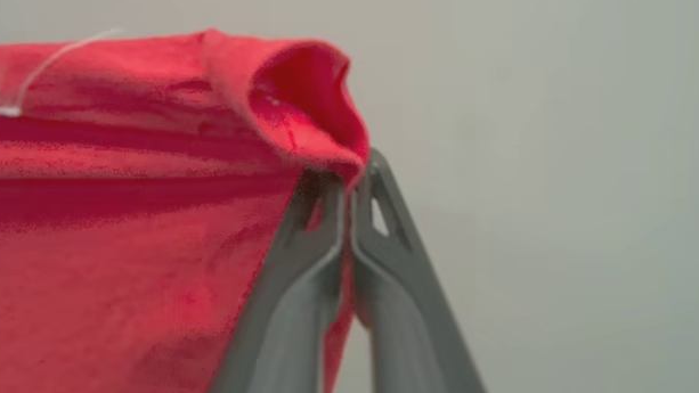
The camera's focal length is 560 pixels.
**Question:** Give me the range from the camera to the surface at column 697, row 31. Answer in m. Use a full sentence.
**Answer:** The camera is separated from the surface at column 697, row 31 by 0.318 metres.

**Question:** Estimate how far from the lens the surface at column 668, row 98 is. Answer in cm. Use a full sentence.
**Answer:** The range from the camera to the surface at column 668, row 98 is 33.6 centimetres.

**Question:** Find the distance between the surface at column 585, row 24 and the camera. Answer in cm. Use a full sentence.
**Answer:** The distance between the lens and the surface at column 585, row 24 is 32.7 centimetres.

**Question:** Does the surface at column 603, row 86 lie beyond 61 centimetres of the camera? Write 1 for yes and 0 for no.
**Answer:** 0

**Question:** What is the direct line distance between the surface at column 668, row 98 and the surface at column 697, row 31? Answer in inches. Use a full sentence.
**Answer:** In the real scene, the surface at column 668, row 98 and the surface at column 697, row 31 are separated by 1.6 inches, point to point.

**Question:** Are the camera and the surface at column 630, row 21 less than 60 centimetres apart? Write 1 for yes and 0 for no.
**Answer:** 1

